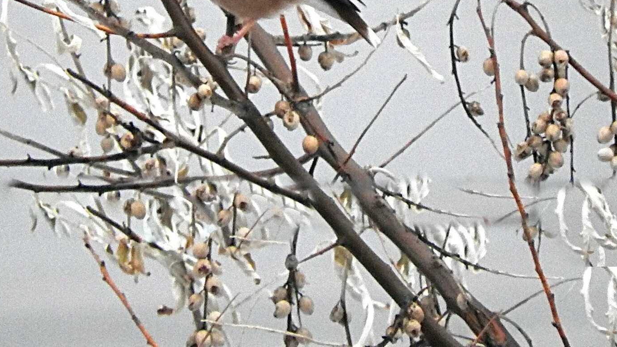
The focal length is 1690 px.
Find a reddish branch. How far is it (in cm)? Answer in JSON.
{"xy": [510, 175], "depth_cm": 91.3}
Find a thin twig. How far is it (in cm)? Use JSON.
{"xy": [542, 32], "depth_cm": 91.9}
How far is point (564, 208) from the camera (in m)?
0.95
